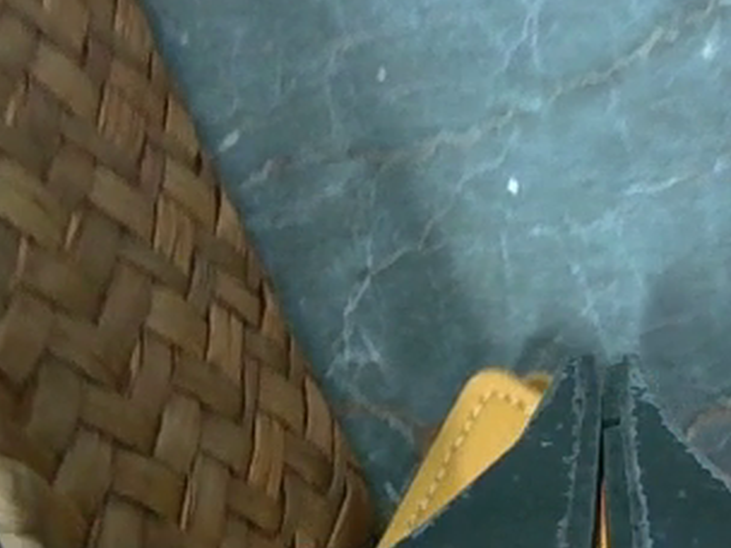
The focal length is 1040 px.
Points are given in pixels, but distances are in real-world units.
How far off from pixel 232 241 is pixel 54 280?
4.6 centimetres

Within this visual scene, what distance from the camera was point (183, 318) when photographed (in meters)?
0.157

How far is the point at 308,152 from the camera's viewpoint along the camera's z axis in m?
0.186

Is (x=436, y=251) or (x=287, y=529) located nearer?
(x=287, y=529)

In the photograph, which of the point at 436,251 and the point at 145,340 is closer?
the point at 145,340

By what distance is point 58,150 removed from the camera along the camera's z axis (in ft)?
0.489

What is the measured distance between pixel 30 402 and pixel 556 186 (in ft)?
0.286

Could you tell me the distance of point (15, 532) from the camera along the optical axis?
0.115 metres

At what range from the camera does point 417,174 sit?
0.180 meters

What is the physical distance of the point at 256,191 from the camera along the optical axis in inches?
7.45

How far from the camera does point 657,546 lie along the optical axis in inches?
3.06

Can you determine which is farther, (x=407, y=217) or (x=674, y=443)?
(x=407, y=217)

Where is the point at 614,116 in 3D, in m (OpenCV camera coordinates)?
(0.041, -0.026, 0.167)

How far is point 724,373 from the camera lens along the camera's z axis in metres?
0.166

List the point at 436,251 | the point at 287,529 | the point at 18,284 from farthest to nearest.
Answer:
the point at 436,251, the point at 287,529, the point at 18,284

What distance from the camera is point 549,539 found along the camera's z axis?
0.267 feet

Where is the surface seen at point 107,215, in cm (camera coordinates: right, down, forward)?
(-3.3, -0.8, 15.2)

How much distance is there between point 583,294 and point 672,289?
0.049ft

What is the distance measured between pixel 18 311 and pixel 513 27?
0.289 ft

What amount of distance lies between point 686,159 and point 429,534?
10.0 cm

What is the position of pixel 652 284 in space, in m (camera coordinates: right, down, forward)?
(0.048, 0.002, 0.168)

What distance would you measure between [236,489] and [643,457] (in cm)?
6.8

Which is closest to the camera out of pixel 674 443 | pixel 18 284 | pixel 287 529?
pixel 674 443
